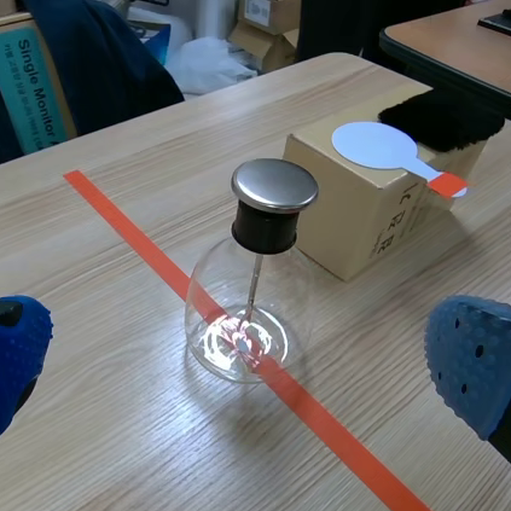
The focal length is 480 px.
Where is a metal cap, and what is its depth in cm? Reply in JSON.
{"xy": [274, 185], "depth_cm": 26.3}
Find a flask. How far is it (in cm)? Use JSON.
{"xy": [248, 306], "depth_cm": 31.3}
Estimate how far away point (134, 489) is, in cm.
30.3
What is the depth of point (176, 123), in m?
0.596
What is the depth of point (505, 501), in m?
0.303
